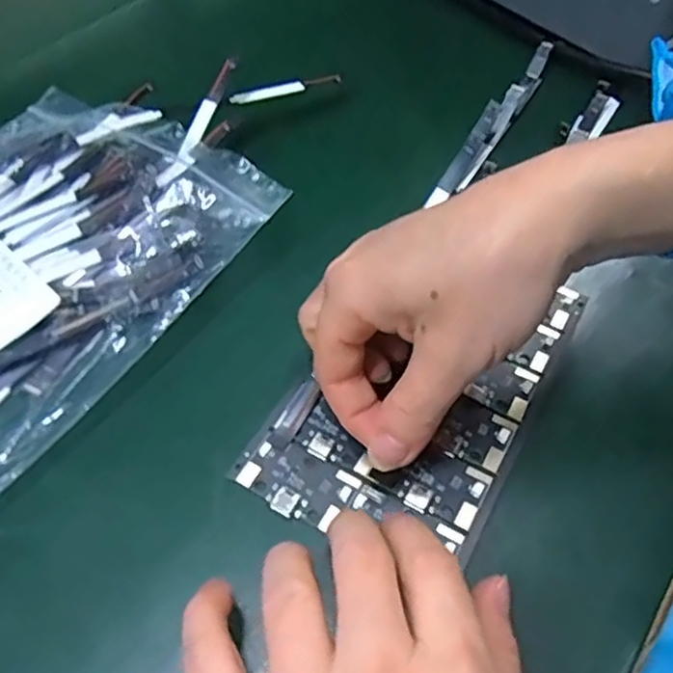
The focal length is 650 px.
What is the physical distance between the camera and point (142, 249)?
24.8 centimetres

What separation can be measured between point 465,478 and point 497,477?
10 mm

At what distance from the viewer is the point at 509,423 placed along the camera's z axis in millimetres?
222

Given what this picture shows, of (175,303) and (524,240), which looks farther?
(175,303)

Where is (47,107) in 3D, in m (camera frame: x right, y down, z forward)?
(-0.140, -0.111, 0.316)

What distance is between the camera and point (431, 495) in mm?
207

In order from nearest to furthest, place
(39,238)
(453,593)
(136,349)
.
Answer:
(453,593) → (136,349) → (39,238)

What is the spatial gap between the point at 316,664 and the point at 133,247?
0.17 meters

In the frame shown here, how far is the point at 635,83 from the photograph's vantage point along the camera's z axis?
331 millimetres

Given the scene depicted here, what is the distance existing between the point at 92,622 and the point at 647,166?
196mm

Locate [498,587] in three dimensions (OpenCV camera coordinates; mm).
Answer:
(44, 68, 177)

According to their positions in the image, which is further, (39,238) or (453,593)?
(39,238)

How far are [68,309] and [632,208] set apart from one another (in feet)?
0.63

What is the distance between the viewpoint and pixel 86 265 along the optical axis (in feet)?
0.82

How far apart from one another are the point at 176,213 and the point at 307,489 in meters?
0.12

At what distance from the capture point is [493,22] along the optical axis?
0.37 meters

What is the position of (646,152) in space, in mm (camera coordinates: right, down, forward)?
(78, -46, 164)

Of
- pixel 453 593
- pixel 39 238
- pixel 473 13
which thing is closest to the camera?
pixel 453 593

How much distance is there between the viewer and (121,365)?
0.739ft

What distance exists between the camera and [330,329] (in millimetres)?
192

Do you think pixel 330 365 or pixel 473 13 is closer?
pixel 330 365

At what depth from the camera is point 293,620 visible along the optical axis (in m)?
0.15

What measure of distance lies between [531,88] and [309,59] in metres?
0.15
